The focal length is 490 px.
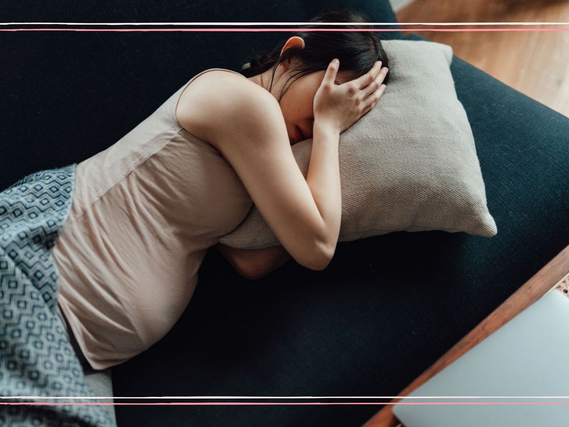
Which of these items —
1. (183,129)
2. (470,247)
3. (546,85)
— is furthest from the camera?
(546,85)

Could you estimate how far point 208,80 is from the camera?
34.2 inches

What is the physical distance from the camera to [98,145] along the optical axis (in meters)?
1.12

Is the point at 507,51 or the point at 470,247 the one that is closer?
the point at 470,247

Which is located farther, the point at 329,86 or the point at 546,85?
the point at 546,85

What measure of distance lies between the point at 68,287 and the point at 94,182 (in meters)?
0.19

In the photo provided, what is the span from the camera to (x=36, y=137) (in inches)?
41.4

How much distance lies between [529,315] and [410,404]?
12.4 inches

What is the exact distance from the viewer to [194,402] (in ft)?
3.08

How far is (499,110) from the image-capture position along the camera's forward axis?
1.22m

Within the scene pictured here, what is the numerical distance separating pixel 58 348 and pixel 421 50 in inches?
37.5

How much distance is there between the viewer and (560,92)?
1.88 m

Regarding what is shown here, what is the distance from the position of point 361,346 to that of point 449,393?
20 centimetres

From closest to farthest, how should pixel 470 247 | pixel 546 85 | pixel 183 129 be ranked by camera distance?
pixel 183 129 → pixel 470 247 → pixel 546 85

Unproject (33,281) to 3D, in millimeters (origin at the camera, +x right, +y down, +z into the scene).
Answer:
(-419, 114, 830)

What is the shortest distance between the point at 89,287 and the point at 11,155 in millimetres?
378

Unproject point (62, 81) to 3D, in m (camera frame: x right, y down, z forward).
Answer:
(-0.47, -0.28, 1.06)

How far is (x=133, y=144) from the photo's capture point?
90 cm

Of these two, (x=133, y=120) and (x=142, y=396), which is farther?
(x=133, y=120)

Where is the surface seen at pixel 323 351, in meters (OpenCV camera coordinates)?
(0.08, 0.27, 0.97)

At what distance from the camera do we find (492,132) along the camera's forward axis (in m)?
1.19

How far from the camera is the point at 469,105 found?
4.06 ft

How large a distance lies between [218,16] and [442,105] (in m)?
0.57
